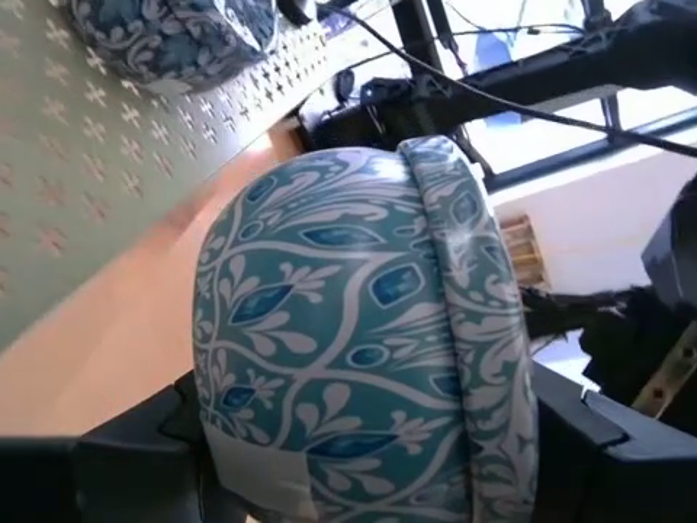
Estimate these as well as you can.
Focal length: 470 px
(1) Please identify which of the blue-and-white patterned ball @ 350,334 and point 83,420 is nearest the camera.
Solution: blue-and-white patterned ball @ 350,334
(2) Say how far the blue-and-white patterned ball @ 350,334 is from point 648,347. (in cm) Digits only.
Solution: 20.3
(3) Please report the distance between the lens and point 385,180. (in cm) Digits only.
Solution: 6.7
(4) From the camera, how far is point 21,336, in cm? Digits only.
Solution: 8.6
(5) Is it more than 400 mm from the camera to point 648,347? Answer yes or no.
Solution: no
